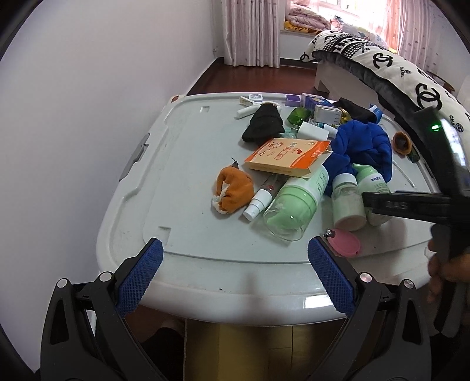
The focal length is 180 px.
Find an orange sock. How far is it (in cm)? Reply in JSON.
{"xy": [235, 190], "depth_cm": 19.9}
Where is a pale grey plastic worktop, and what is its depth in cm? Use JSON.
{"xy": [191, 140], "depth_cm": 30.3}
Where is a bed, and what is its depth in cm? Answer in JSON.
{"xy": [332, 78], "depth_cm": 91.1}
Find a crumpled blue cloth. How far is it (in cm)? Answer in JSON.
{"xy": [361, 146], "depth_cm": 21.0}
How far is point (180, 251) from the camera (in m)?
0.189
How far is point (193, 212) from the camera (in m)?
0.220
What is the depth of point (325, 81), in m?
1.025
